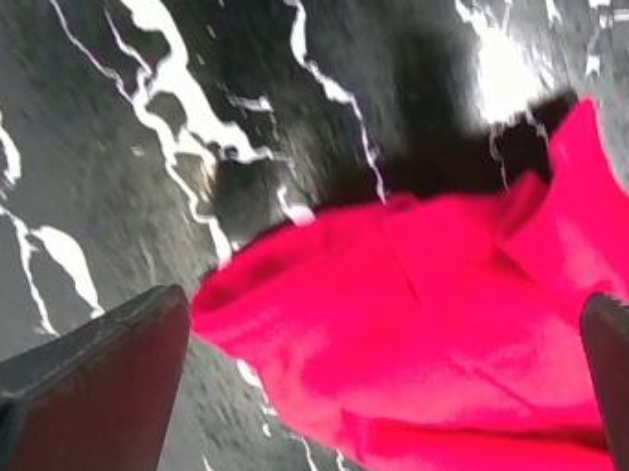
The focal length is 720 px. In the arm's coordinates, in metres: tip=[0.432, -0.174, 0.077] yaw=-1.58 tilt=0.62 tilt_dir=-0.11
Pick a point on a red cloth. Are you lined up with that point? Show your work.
Red cloth: pixel (405, 330)
Where the gripper would land if lowered vertically: (378, 268)
Offset right in the picture: about 0.006 m
Offset up in the picture: about -0.015 m
Picture right, in the arm's axes = (cos(yaw), sin(yaw)) = (cos(-1.58), sin(-1.58)) = (-0.009, -1.000)
Picture up, in the arm's axes = (-sin(yaw), cos(yaw)) = (1.000, -0.009)
Move = offset right * picture right + offset up * picture up = 0.006 * (-0.009, -1.000) + (-0.015) * (1.000, -0.009) = (-0.015, -0.006) m
New position = tip + move = (0.432, -0.174) + (-0.015, -0.006) = (0.417, -0.180) m
Length of the move = sqrt((-0.015)^2 + (-0.006)^2) = 0.016 m
Lined up (within 0.02 m)? 0.016 < 0.02, so yes
